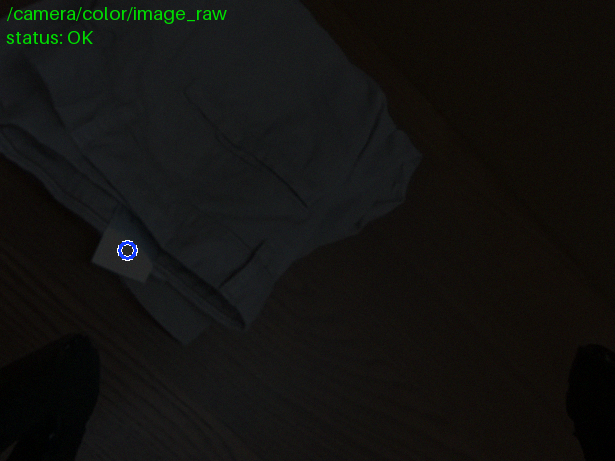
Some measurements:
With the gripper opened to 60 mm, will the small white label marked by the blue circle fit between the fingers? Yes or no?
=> yes
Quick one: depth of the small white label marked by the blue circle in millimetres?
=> 322
